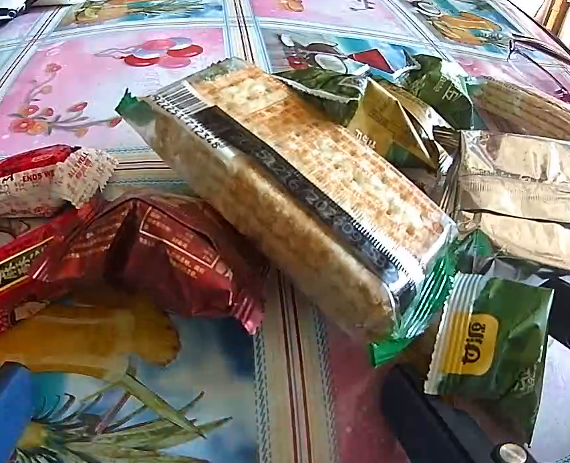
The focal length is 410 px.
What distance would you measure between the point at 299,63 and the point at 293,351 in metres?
0.172

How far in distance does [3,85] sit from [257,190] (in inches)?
7.64

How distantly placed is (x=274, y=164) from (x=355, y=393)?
6.9 cm

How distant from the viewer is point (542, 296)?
0.105 metres

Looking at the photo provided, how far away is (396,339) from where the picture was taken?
0.099 meters

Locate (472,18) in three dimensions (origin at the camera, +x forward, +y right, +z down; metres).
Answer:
(0.345, 0.198, -0.211)

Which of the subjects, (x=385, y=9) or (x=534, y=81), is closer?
(x=534, y=81)

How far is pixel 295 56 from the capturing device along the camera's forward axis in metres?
0.231

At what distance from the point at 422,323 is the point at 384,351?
0.014m

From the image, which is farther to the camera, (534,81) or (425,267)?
(534,81)

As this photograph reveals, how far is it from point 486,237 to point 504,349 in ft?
0.143

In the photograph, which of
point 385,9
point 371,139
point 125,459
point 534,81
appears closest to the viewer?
point 125,459

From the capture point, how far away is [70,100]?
0.183 meters

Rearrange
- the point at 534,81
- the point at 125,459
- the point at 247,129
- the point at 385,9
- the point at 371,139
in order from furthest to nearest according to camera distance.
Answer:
the point at 385,9 > the point at 534,81 > the point at 371,139 > the point at 247,129 > the point at 125,459

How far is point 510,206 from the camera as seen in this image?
135 mm

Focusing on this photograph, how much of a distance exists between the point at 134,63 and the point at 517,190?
0.202 metres

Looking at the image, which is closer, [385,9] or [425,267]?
[425,267]

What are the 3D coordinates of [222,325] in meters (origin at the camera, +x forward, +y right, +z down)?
(0.121, -0.018, 0.028)

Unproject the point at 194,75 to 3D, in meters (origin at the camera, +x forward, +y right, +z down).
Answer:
(0.121, -0.027, -0.050)

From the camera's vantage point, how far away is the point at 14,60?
209 mm

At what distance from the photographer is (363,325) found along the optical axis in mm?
98

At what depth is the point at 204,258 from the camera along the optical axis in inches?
3.91

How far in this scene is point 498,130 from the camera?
0.219m
